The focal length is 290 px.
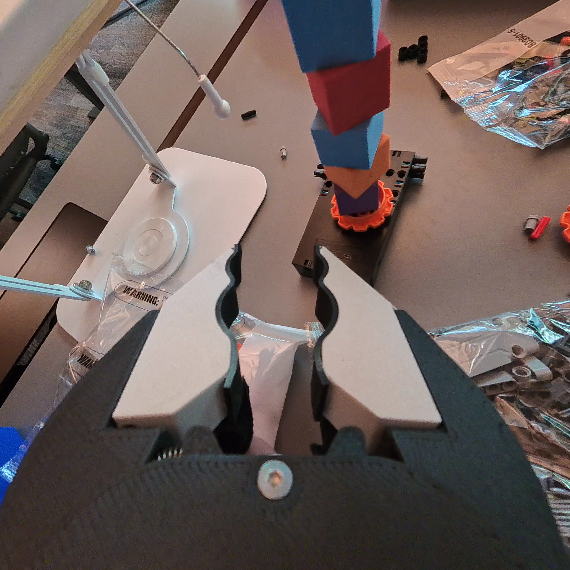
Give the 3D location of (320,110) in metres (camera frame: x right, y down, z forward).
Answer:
(0.014, -0.071, 0.115)

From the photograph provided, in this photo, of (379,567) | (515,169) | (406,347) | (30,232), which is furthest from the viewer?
(30,232)

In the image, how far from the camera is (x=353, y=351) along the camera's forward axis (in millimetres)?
79

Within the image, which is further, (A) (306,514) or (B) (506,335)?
(B) (506,335)

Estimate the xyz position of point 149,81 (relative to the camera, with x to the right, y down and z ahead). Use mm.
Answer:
(-188, -282, 388)

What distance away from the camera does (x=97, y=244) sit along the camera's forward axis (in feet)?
1.02

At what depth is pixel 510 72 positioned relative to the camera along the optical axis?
0.22 meters

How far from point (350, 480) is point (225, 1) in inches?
21.86

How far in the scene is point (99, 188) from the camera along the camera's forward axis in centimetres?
34.7

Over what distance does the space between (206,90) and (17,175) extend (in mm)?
1283

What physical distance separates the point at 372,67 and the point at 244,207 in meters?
0.18

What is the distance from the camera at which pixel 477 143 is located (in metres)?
0.22

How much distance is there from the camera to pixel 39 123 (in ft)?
6.62

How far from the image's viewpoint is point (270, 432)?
0.19m

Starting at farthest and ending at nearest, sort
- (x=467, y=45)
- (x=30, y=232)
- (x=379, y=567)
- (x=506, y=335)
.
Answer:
(x=30, y=232) → (x=467, y=45) → (x=506, y=335) → (x=379, y=567)

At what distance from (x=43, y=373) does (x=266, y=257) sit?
25.2 cm

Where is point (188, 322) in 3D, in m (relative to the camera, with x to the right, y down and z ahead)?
(-0.030, 0.011, 0.087)

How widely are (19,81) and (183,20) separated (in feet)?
1.35

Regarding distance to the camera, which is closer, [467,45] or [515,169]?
[515,169]

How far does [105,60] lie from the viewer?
1996 millimetres

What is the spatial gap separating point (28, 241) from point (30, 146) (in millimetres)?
1001

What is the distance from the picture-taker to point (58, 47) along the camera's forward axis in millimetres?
132

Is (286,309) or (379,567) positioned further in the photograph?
(286,309)
